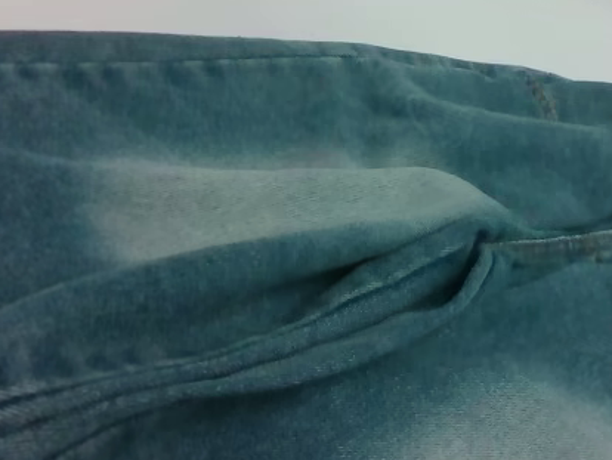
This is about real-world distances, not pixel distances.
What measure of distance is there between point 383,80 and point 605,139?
0.375ft

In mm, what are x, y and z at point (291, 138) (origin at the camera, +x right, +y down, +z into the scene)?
(-6, -40, 389)

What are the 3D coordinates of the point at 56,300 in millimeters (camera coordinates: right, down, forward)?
(-59, 17, 221)

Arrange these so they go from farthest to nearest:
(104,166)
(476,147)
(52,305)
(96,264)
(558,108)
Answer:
(558,108) > (476,147) > (104,166) > (96,264) > (52,305)

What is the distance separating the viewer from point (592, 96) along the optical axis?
20.32 inches

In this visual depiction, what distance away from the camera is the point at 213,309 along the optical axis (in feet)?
0.884

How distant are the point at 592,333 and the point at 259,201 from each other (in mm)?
148

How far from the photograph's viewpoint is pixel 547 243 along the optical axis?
386 millimetres

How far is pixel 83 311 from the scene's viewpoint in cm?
22.6

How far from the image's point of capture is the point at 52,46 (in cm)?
35.9

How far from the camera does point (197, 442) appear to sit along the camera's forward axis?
24.8 cm

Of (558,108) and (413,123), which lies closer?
(413,123)

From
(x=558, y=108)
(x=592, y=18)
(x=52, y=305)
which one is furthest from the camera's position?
(x=592, y=18)

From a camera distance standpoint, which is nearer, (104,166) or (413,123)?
(104,166)

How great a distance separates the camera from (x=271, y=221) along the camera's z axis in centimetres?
32.9

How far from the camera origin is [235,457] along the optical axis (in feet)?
0.823

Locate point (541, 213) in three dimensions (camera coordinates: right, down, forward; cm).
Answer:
(10.8, -0.7, 40.8)

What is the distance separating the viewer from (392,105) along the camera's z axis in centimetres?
43.2

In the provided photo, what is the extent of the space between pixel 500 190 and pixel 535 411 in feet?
0.405

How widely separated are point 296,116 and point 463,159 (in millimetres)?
79

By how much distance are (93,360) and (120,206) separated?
9.5cm

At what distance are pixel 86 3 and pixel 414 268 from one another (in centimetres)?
19.6

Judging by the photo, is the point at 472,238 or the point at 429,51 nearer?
the point at 472,238
